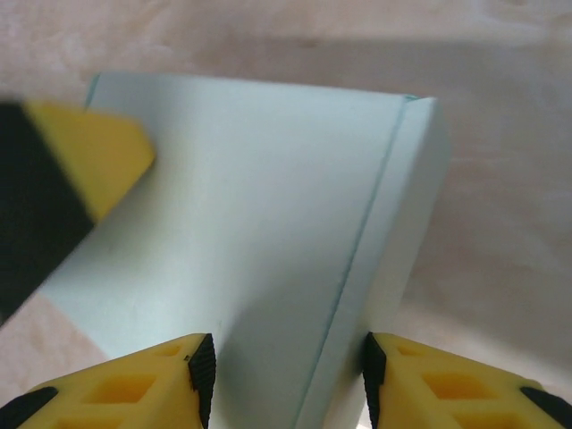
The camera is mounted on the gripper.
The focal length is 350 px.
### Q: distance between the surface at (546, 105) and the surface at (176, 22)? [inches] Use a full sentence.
The surface at (176, 22) lies at a distance from the surface at (546, 105) of about 8.4in.

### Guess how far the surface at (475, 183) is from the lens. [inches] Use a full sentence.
In this image, the depth of the surface at (475, 183) is roughly 5.2in.

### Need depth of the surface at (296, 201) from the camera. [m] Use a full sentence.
The surface at (296, 201) is at a depth of 0.095m.

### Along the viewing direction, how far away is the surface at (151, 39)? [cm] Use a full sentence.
From the viewpoint of this photo, the surface at (151, 39) is 23.9cm away.

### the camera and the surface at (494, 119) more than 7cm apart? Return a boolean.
true

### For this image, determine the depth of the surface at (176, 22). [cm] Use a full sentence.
The surface at (176, 22) sits 22.8cm from the camera.

